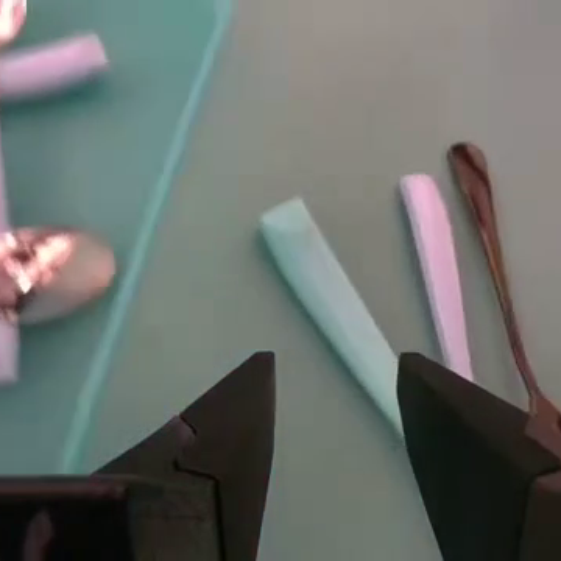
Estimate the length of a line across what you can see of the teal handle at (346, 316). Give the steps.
Actual size ~ 1.8 cm
Edge pixels: (323, 331), (366, 305)
Size in pixels = sqrt((366 - 323)**2 + (331 - 305)**2) = 50 px
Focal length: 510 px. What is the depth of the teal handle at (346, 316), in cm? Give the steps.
Distance from the camera = focal length * actual size / size in pixels = 510 * 1.8 / 50 = 18.4 cm
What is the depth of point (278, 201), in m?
0.195
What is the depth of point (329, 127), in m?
0.211
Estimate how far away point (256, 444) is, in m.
0.081
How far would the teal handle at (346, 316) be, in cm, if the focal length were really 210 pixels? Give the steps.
Distance from the camera = focal length * actual size / size in pixels = 210 * 1.8 / 50 = 7.6 cm
